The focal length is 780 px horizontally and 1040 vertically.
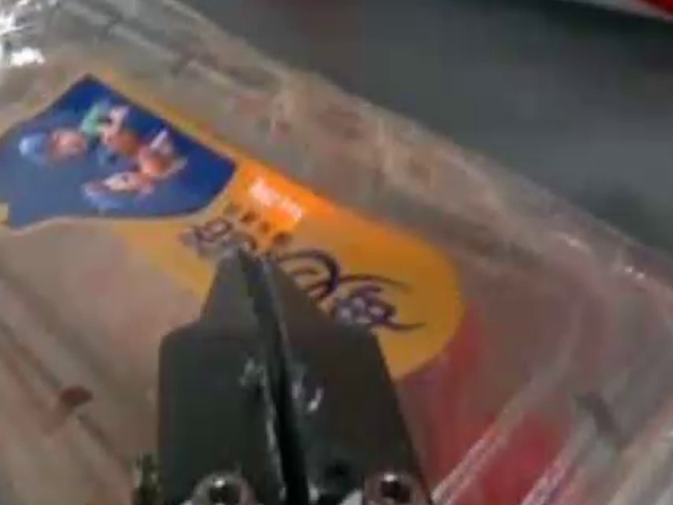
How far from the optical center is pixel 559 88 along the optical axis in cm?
29.0

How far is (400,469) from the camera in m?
0.11

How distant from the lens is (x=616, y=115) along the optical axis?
275mm

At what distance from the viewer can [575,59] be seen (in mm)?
306

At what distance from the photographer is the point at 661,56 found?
0.31 meters

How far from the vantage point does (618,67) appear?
0.990 feet

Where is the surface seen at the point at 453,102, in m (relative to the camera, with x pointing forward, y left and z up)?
(0.280, -0.038, 0.038)

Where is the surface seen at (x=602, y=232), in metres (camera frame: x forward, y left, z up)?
(0.225, -0.070, 0.004)

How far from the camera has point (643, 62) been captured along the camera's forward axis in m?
0.31

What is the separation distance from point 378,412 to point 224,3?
253mm

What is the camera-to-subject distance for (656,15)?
0.33 metres

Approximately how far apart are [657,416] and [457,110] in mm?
115

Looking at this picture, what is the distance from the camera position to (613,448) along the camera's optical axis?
17.4cm

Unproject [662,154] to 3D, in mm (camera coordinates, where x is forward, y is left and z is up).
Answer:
(257, -96, 22)
